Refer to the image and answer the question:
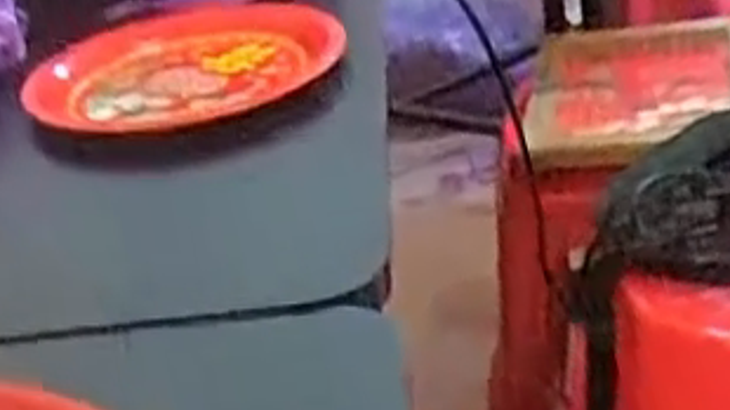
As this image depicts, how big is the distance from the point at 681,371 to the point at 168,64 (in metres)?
0.45

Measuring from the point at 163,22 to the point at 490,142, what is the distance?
158.4 centimetres

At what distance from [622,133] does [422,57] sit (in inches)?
44.02

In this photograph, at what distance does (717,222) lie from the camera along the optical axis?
1.03m

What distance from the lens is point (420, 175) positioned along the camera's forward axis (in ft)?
7.86

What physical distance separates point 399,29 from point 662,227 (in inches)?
53.68

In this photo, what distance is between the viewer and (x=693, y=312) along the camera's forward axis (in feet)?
3.23

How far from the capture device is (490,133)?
2308 mm

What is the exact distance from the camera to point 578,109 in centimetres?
155.1

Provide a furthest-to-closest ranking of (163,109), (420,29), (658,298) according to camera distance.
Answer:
(420,29) → (658,298) → (163,109)

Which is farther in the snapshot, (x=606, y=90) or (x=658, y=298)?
(x=606, y=90)

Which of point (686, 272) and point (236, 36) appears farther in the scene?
point (686, 272)

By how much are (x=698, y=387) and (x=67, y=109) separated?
515mm

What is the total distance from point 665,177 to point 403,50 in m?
1.37

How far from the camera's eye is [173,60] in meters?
0.75

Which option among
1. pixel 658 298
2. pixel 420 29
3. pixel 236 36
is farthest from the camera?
pixel 420 29

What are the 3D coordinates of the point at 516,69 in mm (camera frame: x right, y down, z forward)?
(243, -217, 2234)

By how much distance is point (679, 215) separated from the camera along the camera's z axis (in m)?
1.04

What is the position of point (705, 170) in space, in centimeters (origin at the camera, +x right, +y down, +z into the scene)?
(25.8, -2.5, 106.1)

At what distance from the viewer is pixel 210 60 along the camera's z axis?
73.4 cm

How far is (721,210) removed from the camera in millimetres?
1036

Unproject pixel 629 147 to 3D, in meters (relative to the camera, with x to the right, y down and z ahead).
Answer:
(0.251, -0.054, 1.326)

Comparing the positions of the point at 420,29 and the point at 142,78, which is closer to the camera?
the point at 142,78
